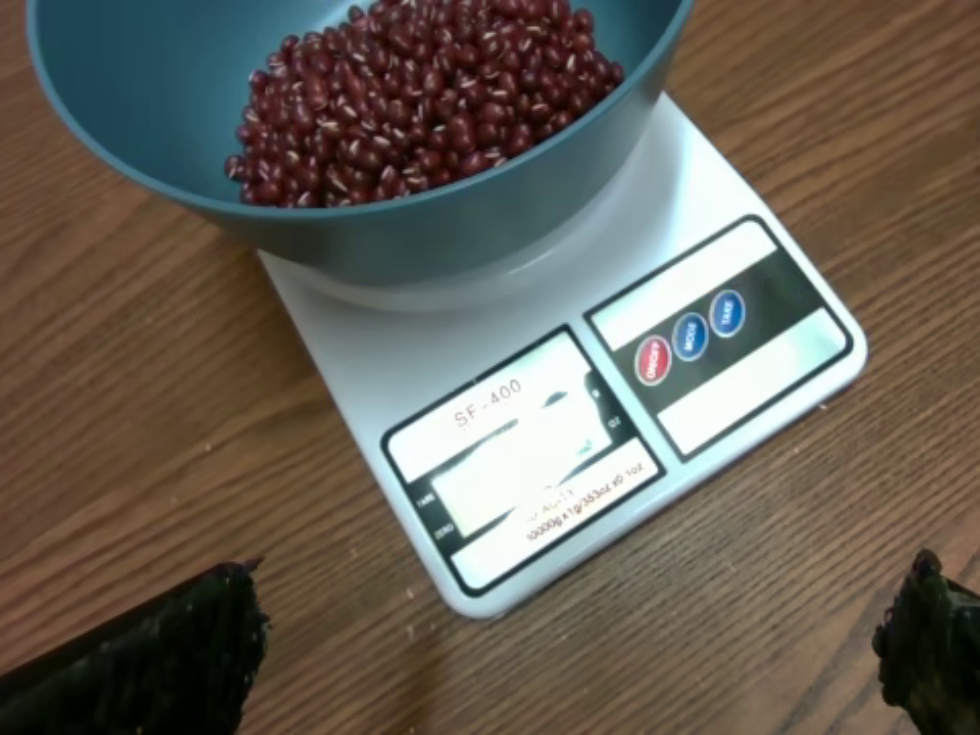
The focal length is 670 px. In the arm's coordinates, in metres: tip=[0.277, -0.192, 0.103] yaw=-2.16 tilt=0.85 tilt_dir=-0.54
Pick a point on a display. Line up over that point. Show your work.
Display: pixel (523, 456)
Going straight down, the gripper lands at: (603, 626)
Offset right in the image ≈ -0.023 m
Offset up in the image ≈ 0.047 m
Image right, in the arm's axes = (cos(yaw), sin(yaw)) = (cos(-2.16), sin(-2.16)) = (-0.556, -0.831)
Image up, in the arm's axes = (-sin(yaw), cos(yaw)) = (0.831, -0.556)
Move = offset right · image right + offset up · image up = -0.023 · (-0.556, -0.831) + 0.047 · (0.831, -0.556) = (0.052, -0.007) m
Goal = tip + move = (0.277, -0.192) + (0.052, -0.007) = (0.329, -0.199) m
Length of the move = √(0.052² + (-0.007)²) = 0.052 m
Lined up already (within 0.02 m)? 0.052 ≥ 0.02, so no
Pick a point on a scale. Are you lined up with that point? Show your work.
Scale: pixel (554, 384)
Going straight down, the gripper lands at: (603, 626)
Offset right in the image ≈ -0.015 m
Offset up in the image ≈ 0.069 m
Image right, in the arm's axes = (cos(yaw), sin(yaw)) = (cos(-2.16), sin(-2.16)) = (-0.556, -0.831)
Image up, in the arm's axes = (-sin(yaw), cos(yaw)) = (0.831, -0.556)
Move = offset right · image right + offset up · image up = -0.015 · (-0.556, -0.831) + 0.069 · (0.831, -0.556) = (0.066, -0.026) m
Goal = tip + move = (0.277, -0.192) + (0.066, -0.026) = (0.343, -0.218) m
Length of the move = √(0.066² + (-0.026)²) = 0.071 m
Lined up (within 0.02 m)? 0.071 ≥ 0.02, so no
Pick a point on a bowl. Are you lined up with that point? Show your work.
Bowl: pixel (145, 62)
Going straight down, the gripper lands at: (603, 626)
Offset right in the image ≈ -0.128 m
Offset up in the image ≈ 0.147 m
Image right, in the arm's axes = (cos(yaw), sin(yaw)) = (cos(-2.16), sin(-2.16)) = (-0.556, -0.831)
Image up, in the arm's axes = (-sin(yaw), cos(yaw)) = (0.831, -0.556)
Move = offset right · image right + offset up · image up = -0.128 · (-0.556, -0.831) + 0.147 · (0.831, -0.556) = (0.193, 0.025) m
Goal = tip + move = (0.277, -0.192) + (0.193, 0.025) = (0.470, -0.167) m
Length of the move = √(0.193² + 0.025²) = 0.195 m
Lined up (within 0.02 m)? 0.195 ≥ 0.02, so no
